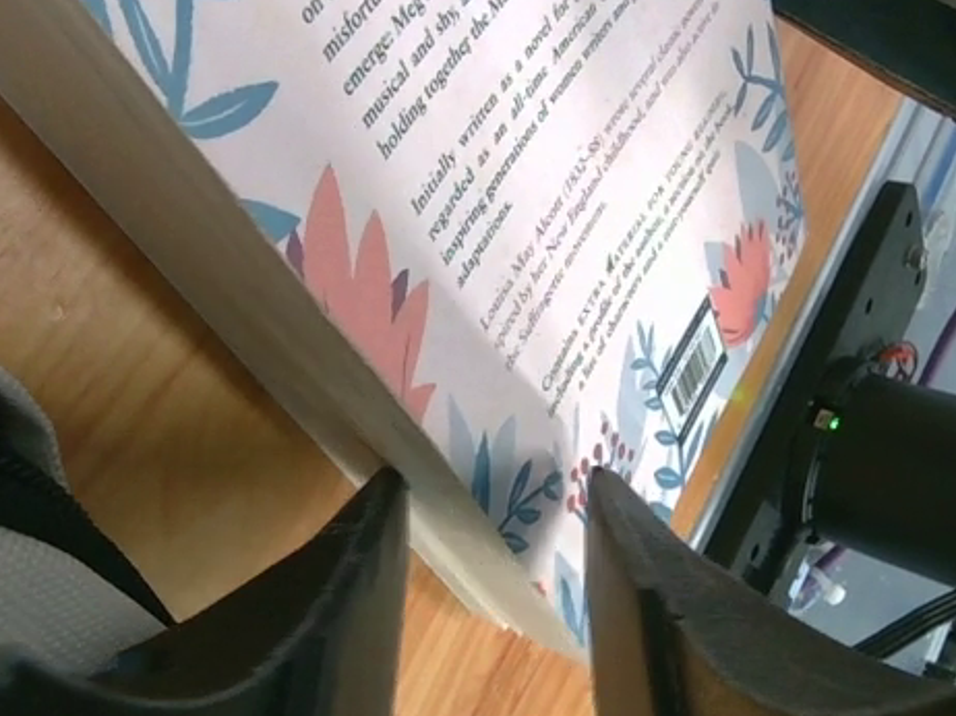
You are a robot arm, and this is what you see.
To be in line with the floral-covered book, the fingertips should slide 0.005 m left.
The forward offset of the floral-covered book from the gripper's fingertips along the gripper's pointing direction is 0.023 m.
